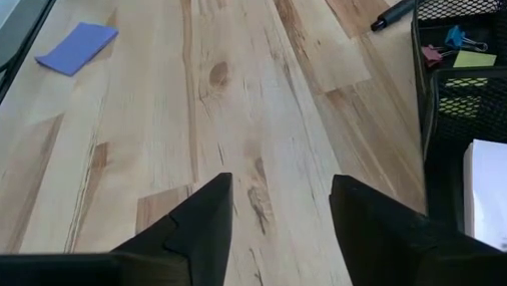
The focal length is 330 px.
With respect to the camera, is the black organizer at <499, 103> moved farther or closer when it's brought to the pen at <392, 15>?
Farther.
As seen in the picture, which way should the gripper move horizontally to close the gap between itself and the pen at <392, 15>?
Right.
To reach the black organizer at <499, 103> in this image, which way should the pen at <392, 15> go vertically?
Down.
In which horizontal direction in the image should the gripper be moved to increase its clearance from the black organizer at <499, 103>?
Left.
